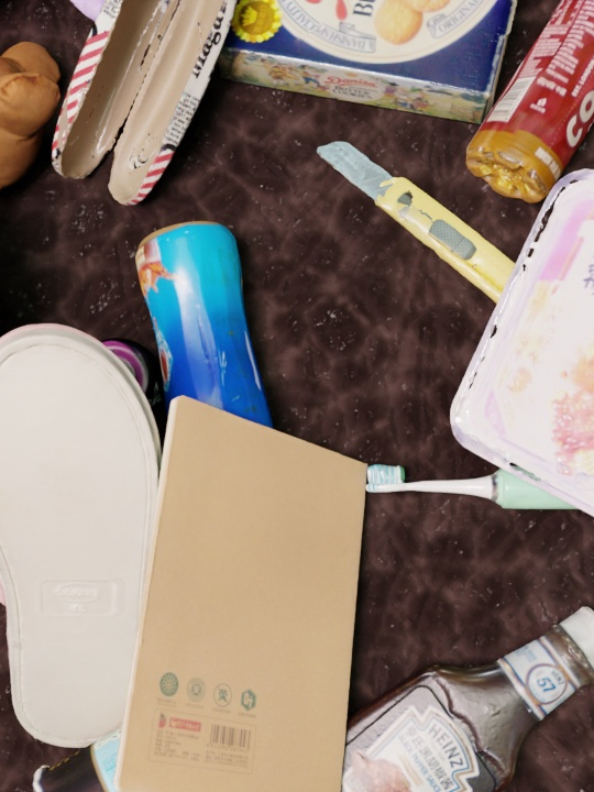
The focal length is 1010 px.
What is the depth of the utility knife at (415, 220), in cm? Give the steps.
Edges: (331, 142), (505, 284)
Real span across the line of sight: about 14.3 cm
Span in pixels = sqrt((505 - 331)^2 + (284 - 142)^2) = 225 px
Distance from the camera = focal length * real span / span in pixels = 1010 * 14.3 / 225 = 64.2 cm
